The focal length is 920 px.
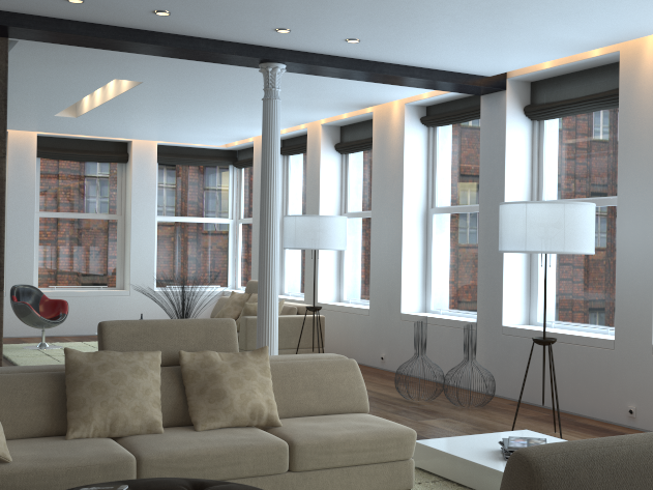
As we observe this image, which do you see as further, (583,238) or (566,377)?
(566,377)

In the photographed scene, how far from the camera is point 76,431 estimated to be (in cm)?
455

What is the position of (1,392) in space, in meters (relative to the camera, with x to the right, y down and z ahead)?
(-1.62, 0.73, 4.60)

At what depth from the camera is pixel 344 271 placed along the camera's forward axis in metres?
12.1

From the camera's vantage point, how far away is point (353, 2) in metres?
6.10

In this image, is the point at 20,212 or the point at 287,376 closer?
the point at 287,376

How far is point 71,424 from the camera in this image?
458 centimetres

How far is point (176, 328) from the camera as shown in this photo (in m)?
5.15

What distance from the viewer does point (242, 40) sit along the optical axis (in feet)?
23.9

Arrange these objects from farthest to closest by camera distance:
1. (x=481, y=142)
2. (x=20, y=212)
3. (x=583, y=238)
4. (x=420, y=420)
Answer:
1. (x=20, y=212)
2. (x=481, y=142)
3. (x=420, y=420)
4. (x=583, y=238)

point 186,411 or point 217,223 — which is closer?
point 186,411

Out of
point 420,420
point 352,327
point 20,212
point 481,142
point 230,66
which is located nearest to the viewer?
point 420,420

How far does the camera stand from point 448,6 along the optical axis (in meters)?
6.14

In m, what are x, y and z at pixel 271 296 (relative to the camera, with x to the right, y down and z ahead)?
(-0.45, 0.43, 7.63)

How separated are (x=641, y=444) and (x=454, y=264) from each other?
7.90 metres

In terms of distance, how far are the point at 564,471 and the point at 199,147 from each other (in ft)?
44.5

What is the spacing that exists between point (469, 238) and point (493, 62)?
7.56 feet

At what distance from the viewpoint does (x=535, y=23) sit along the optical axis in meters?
6.52

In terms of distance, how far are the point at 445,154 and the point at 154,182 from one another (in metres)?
5.91

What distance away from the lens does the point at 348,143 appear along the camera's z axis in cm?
1182

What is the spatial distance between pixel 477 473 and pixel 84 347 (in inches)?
321

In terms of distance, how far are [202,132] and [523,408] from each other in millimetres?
6835

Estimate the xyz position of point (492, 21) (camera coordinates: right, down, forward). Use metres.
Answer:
(1.18, -1.59, 6.50)
